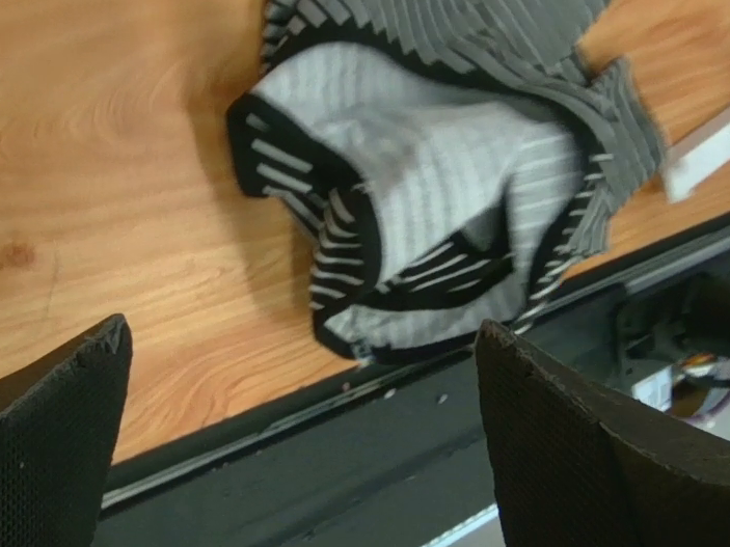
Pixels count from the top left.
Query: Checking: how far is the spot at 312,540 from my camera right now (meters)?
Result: Looking through the camera, the spot at 312,540 is about 0.410 meters away.
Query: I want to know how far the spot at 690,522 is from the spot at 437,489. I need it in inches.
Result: A straight line from the spot at 690,522 to the spot at 437,489 would be 16.2 inches long.
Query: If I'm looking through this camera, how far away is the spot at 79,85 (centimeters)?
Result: From the lens, the spot at 79,85 is about 29.0 centimeters away.
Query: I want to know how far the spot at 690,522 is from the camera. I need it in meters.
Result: The depth of the spot at 690,522 is 0.069 meters.
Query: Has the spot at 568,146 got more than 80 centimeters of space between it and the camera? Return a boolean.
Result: False
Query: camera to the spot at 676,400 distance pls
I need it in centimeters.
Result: The distance between the lens and the spot at 676,400 is 60.9 centimeters.
